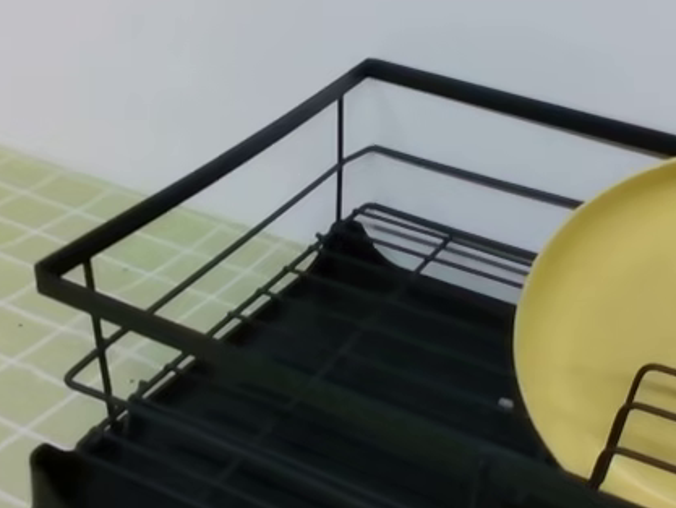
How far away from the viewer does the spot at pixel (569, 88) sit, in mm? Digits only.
549
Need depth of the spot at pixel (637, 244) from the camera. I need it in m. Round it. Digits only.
0.44
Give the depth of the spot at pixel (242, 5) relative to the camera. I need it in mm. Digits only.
618
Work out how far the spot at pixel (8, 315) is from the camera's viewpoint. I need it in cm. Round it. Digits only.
58
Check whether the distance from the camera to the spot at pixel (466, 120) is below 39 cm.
No
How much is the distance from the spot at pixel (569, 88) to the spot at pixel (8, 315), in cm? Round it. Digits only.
34
